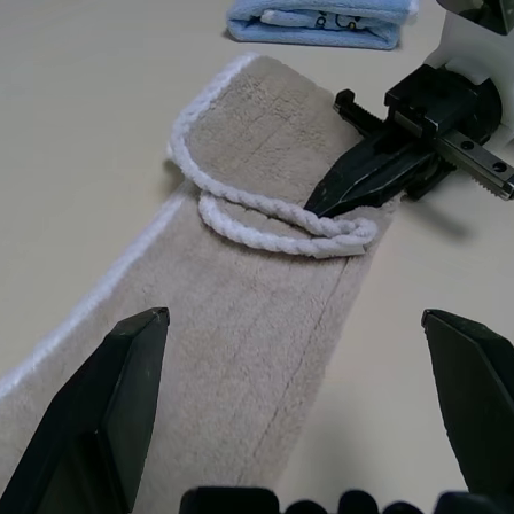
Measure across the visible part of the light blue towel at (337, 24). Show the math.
Actual size ≈ 17.1 cm
Edge pixels: (227, 24), (402, 24)
Size in the image = 402 - 227 = 175 px
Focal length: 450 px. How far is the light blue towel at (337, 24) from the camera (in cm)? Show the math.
Depth = focal length × actual size / size in the image = 450 × 17.1 / 175 = 44.0 cm
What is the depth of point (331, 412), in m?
0.198
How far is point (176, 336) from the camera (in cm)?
22.2
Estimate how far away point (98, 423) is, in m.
0.074
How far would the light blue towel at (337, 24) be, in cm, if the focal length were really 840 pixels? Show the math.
Depth = focal length × actual size / size in the image = 840 × 17.1 / 175 = 82.1 cm
